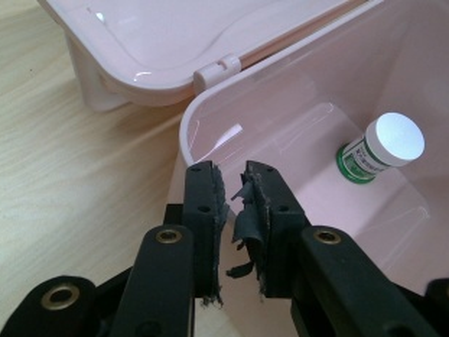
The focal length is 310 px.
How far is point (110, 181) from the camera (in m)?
0.23
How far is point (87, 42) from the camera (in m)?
0.14
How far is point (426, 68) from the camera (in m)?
0.23
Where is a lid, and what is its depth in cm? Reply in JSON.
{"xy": [150, 39], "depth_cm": 17.0}
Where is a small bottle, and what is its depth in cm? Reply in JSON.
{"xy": [389, 146], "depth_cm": 22.8}
